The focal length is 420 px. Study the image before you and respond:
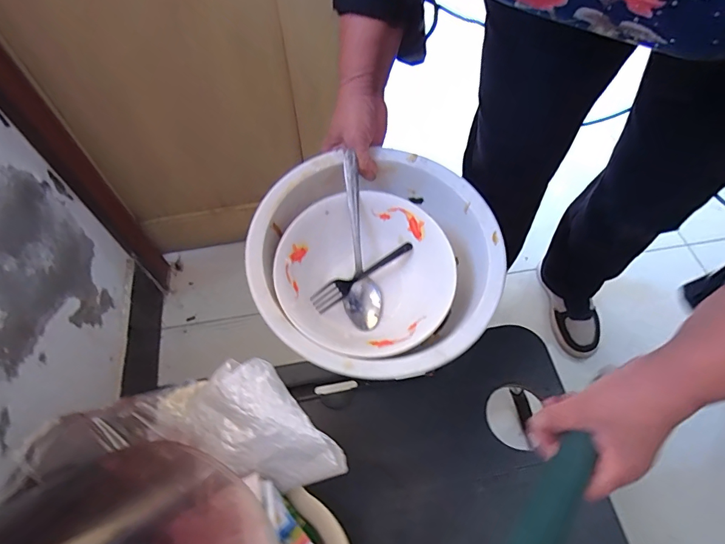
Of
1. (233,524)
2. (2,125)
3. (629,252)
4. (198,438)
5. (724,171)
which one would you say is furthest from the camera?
(629,252)

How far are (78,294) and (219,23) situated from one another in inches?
17.28

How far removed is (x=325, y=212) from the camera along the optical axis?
408mm

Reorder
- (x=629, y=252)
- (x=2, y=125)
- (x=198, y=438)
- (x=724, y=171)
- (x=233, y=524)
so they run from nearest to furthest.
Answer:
1. (x=233, y=524)
2. (x=198, y=438)
3. (x=724, y=171)
4. (x=2, y=125)
5. (x=629, y=252)

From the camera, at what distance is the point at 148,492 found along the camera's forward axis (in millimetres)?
324

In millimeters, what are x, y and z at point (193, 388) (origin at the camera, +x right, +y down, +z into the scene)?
(-173, 119, 435)

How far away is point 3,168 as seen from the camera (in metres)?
0.51

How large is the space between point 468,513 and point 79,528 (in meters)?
0.38

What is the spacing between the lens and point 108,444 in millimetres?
382

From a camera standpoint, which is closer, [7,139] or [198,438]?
[198,438]

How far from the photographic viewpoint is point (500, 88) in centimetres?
53.5

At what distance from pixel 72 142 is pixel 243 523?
27.19 inches

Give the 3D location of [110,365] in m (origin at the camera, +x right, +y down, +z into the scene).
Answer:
(-0.404, 0.151, 0.681)

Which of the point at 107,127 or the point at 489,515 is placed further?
the point at 107,127

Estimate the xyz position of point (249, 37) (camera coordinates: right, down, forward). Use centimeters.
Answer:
(-15.9, -33.1, 60.0)

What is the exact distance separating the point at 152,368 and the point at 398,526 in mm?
547

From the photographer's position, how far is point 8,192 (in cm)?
51.8

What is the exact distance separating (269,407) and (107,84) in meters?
0.60

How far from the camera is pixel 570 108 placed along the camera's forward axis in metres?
0.53

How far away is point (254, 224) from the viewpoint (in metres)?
0.39

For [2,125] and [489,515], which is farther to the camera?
[2,125]

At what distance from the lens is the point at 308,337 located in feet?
1.16

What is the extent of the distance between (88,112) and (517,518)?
0.85 meters
